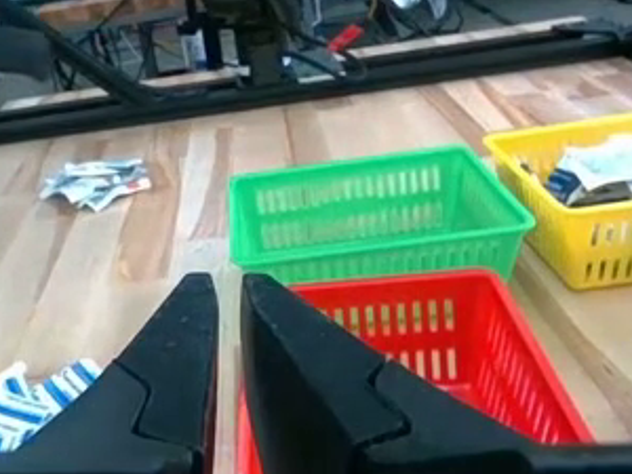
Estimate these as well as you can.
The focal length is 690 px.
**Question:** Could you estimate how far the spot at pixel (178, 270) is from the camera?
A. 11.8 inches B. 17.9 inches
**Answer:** B

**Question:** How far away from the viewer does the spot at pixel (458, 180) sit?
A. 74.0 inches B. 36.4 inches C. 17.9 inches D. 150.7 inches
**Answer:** C

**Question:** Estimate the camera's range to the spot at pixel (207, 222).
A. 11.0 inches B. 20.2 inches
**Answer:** B

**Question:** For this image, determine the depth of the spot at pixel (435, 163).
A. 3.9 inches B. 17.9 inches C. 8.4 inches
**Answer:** B

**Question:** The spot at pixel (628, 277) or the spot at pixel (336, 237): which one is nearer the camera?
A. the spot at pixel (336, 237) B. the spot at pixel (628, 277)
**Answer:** B

